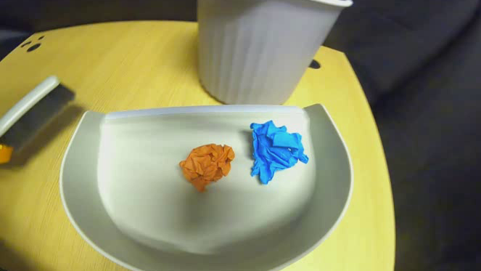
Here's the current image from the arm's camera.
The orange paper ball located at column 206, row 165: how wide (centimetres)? About 4.6 cm.
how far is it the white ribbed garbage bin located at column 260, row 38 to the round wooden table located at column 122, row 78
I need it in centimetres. About 24.1 cm.
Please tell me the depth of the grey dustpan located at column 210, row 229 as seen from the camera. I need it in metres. About 0.166 m.
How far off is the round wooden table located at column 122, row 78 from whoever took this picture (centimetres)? About 33.5 cm.
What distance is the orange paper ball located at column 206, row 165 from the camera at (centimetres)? About 18.2 cm.
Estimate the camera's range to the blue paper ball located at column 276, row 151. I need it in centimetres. About 17.7 cm.
